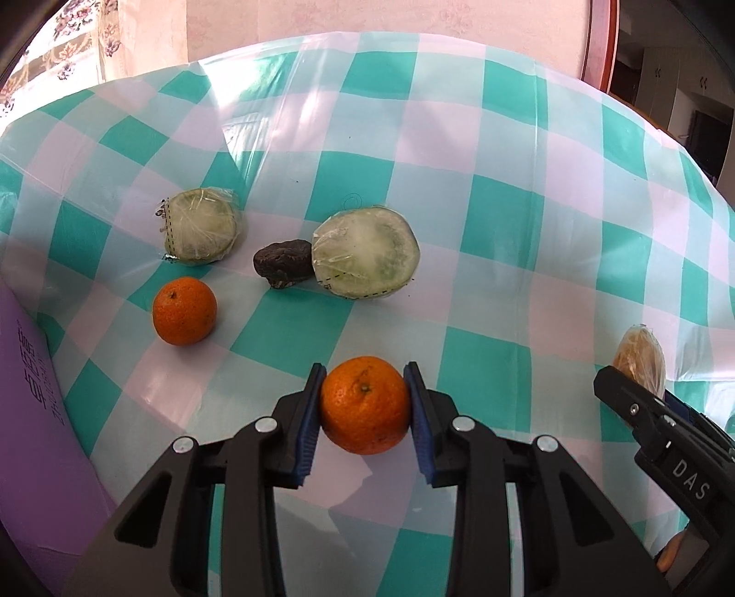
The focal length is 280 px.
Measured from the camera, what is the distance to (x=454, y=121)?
0.554ft

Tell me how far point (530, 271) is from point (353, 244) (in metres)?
0.122

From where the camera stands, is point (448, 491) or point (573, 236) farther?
point (573, 236)

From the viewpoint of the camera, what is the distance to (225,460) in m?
0.065

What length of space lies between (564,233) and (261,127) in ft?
0.853

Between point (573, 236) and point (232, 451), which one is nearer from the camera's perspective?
point (232, 451)

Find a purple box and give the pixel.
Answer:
[32, 413]

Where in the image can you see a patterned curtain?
[73, 42]

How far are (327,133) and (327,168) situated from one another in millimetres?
31

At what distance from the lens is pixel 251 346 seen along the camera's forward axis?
0.149 meters

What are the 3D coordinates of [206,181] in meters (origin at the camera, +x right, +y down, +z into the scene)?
(-0.145, -0.109, 0.210)

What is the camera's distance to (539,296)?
168 mm

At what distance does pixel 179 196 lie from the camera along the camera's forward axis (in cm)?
16.9

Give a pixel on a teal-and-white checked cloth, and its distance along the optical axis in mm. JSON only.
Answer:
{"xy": [482, 221], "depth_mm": 175}

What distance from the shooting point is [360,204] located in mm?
192

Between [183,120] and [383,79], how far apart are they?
20.0cm

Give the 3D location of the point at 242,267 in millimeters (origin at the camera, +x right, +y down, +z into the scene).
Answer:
(-89, -25, 189)

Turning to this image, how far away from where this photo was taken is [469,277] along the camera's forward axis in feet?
0.582

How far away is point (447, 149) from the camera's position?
0.174 m

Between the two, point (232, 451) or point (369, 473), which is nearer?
point (232, 451)
